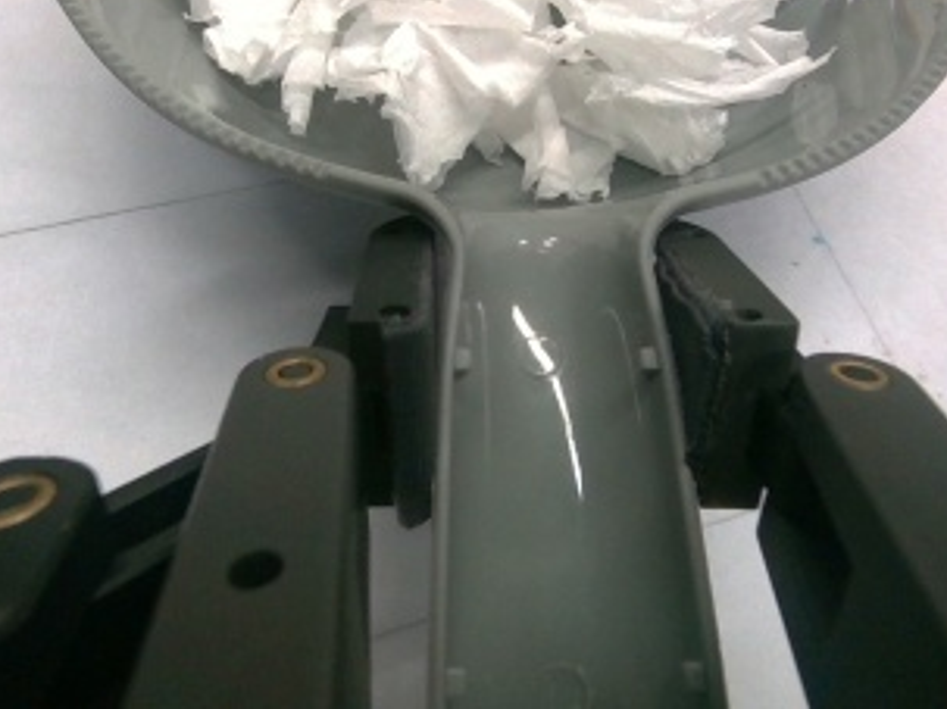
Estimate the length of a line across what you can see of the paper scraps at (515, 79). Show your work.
Real size ~ 9.1 cm
Endpoints: (245, 79), (801, 79)
Apparent size = 801 - 245 = 556 px
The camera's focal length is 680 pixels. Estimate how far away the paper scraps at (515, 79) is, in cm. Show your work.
Distance from the camera = focal length * real size / apparent size = 680 * 9.1 / 556 = 11.1 cm
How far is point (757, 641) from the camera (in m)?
0.12
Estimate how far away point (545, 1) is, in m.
0.11
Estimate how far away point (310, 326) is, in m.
0.13
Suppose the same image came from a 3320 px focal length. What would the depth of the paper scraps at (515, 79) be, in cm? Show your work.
Distance from the camera = focal length * real size / apparent size = 3320 * 9.1 / 556 = 54.3 cm
